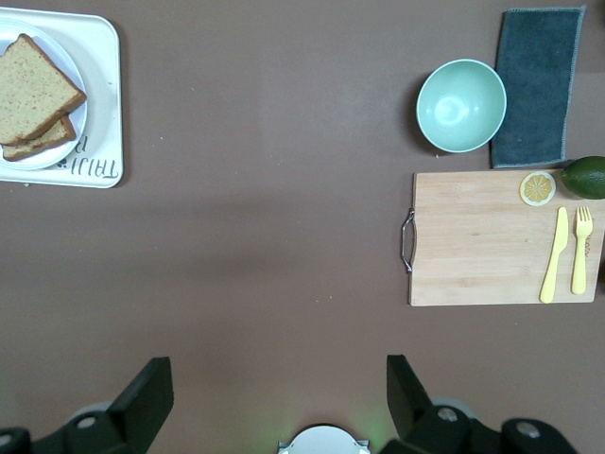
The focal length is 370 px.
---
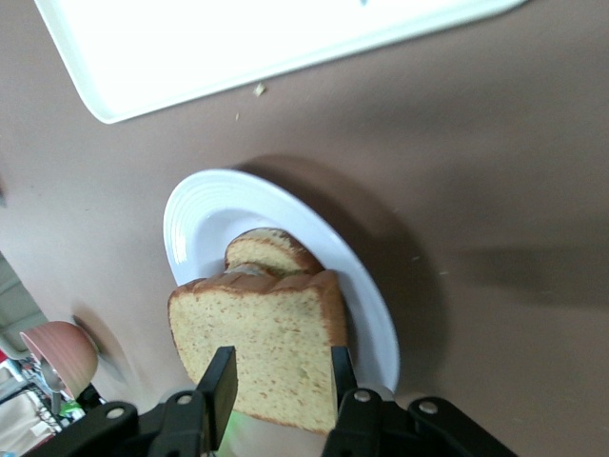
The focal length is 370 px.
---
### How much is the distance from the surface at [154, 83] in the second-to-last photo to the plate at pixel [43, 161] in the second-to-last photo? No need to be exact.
Straight line: 23 cm.

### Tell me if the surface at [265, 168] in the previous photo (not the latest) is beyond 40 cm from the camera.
Yes.

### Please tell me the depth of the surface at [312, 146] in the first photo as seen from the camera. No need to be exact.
It's about 60 cm away.

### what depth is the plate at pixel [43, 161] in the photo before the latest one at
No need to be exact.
It's about 61 cm away.

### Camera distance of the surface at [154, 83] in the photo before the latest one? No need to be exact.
58 cm from the camera.

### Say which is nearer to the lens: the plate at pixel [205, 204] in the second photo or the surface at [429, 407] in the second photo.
The surface at [429, 407] in the second photo.

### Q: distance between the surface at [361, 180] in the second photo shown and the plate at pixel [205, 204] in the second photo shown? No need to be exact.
Somewhere around 11 cm.

